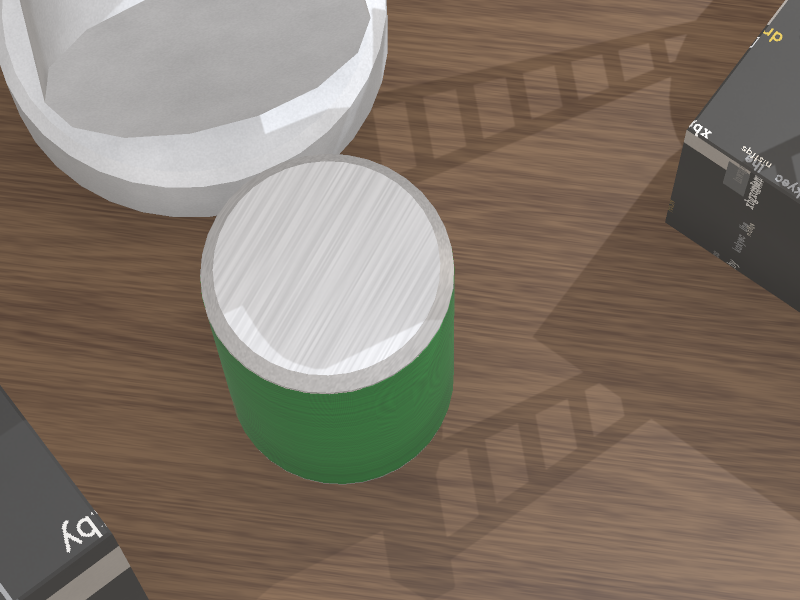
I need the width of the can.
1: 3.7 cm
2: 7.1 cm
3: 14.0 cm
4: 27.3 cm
2: 7.1 cm
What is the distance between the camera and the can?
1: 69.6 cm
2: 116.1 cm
1: 69.6 cm
